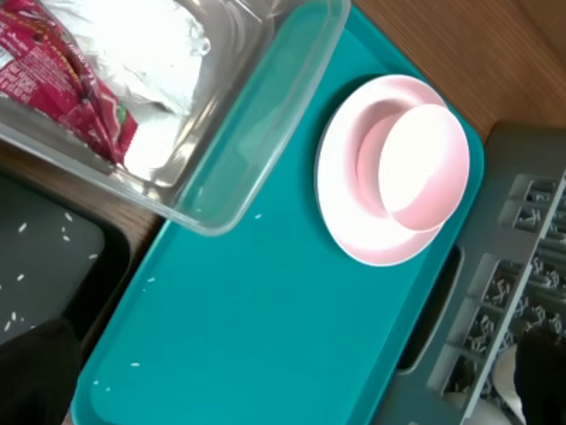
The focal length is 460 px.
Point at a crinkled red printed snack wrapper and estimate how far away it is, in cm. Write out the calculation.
Location: (20, 52)
Edge pixels: (17, 100), (62, 25)
Size in the image = √((62 − 17)² + (100 − 25)²) = 87 px
Actual size ≈ 5.1 cm
Depth = focal length × actual size ÷ size in the image = 460 × 5.1 ÷ 87 = 27.0 cm
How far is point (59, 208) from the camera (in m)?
0.315
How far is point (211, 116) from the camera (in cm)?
35.8
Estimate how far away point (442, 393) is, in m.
0.456
